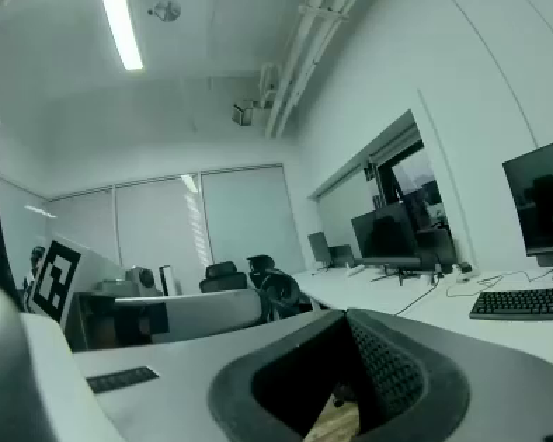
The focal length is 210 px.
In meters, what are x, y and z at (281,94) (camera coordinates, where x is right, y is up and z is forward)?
(-0.009, 1.471, 2.308)

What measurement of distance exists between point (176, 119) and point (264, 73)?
5.206 feet

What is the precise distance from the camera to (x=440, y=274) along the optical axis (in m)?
0.841

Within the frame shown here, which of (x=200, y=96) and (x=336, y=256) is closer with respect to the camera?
(x=336, y=256)

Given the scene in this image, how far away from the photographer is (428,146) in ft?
3.165

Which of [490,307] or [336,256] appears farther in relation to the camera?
[336,256]

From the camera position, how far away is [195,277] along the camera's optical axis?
289.4 centimetres

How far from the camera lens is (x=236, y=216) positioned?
120.91 inches

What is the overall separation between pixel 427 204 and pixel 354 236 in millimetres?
1072

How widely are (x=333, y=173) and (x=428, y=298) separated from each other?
1.732m

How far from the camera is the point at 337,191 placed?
8.373ft

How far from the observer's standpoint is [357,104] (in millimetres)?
1587

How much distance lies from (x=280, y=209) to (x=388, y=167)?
1.777m

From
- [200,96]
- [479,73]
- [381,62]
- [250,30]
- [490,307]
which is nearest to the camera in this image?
[490,307]

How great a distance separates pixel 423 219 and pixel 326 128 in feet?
4.813

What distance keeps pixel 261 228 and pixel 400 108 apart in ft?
7.746

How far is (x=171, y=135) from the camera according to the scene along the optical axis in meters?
3.118

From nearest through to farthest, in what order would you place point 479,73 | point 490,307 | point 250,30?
point 490,307
point 479,73
point 250,30

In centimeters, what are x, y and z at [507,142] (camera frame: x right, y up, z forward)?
(97.7, 34.8, 53.2)

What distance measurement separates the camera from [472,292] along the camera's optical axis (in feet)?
1.933

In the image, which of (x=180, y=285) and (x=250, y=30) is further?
(x=180, y=285)

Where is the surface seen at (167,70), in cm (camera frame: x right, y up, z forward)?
(-170.4, 207.4, 270.6)

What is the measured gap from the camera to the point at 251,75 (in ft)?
9.797
